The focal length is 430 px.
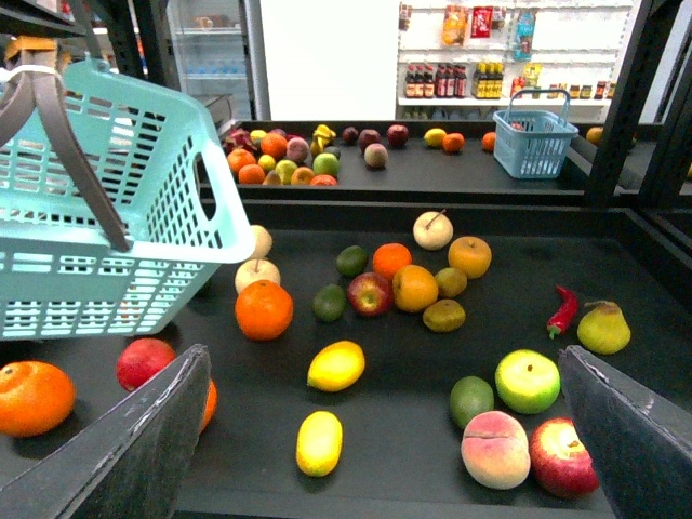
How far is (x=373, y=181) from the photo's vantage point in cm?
137.1

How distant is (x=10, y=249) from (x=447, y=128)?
5.598ft

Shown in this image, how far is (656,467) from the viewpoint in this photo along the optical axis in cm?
7.3

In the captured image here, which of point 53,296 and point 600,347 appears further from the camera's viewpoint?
point 600,347

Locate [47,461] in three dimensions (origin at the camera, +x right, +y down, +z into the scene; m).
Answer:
(-0.046, 0.030, 0.065)

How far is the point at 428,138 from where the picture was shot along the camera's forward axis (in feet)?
5.49

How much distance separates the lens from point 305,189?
111.8 cm

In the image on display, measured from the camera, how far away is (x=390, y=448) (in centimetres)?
54.8

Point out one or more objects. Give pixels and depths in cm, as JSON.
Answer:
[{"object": "green apple", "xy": [528, 380], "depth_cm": 56.9}, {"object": "small blue basket", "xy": [534, 140], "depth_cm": 131.1}, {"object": "longer yellow fruit", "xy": [320, 442], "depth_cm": 50.5}, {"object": "red chilli", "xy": [562, 310], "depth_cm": 75.5}, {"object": "pear", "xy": [602, 327], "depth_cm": 66.3}, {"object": "yellow lemon", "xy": [338, 366], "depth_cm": 60.6}]

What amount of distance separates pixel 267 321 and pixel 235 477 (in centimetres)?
23.7

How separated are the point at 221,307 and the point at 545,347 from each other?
1.860 feet

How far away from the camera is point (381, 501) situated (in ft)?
1.51

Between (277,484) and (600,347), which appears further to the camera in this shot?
(600,347)

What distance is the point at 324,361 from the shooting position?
23.99 inches

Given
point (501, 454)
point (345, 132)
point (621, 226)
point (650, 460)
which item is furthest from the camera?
point (345, 132)

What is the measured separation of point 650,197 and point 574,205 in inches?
6.52

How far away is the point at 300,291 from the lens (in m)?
0.83

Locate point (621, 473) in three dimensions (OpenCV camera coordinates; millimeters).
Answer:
(53, 40, 82)
